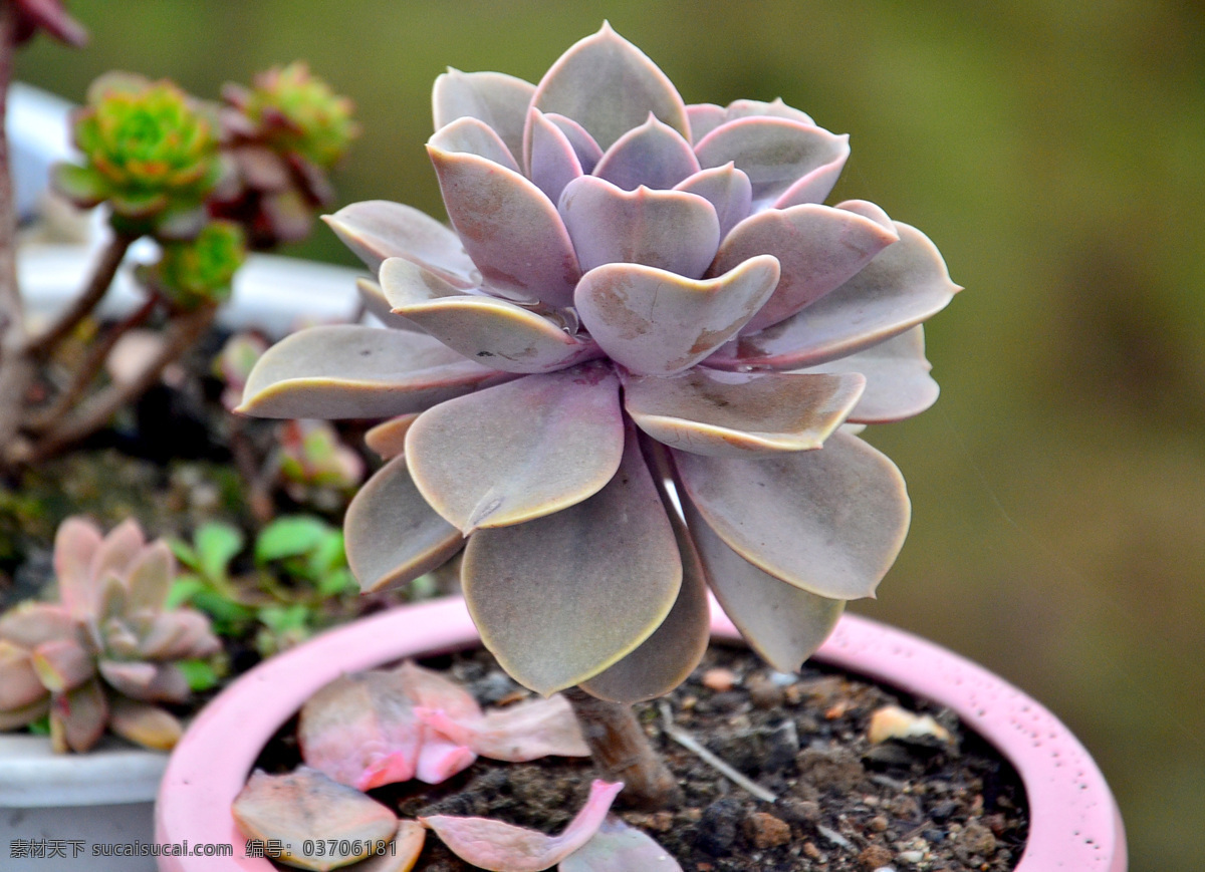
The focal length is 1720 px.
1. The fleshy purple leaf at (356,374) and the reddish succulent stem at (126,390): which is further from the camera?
The reddish succulent stem sits farther back.
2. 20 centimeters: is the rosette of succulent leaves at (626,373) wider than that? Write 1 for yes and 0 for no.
0
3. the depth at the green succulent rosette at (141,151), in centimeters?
It's about 39.2 centimeters away.
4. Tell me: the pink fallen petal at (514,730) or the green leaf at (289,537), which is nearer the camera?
It's the pink fallen petal.
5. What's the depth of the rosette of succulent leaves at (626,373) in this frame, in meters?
0.273 meters.
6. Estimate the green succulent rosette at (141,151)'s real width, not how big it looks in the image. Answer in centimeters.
That'd be about 3.3 centimeters.
